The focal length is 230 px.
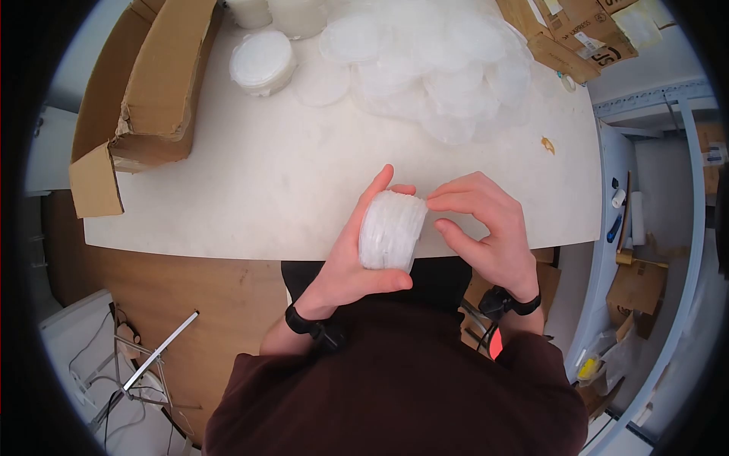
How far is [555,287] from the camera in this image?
3.402 feet

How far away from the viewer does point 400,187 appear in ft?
0.876

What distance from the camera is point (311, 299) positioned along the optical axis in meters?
0.275

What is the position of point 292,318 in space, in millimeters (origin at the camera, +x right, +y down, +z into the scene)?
(-123, 136, 292)

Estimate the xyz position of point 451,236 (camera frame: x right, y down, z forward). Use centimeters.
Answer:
(7.1, 1.4, 22.4)

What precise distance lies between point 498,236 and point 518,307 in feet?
0.513

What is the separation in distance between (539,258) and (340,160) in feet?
3.797

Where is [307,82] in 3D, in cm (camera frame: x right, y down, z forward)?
(-10.5, -20.1, 28.3)

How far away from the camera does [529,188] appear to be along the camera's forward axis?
362 mm

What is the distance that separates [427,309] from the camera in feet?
1.497

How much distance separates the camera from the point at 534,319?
0.309m

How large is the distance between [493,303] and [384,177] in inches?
8.58

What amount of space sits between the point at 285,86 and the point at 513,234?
34.7 cm

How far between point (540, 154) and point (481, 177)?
0.837 feet

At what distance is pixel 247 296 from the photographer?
1.028 metres

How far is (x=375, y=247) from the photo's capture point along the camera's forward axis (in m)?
0.217

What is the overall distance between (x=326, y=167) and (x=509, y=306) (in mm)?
325

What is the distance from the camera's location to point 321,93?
0.950 feet
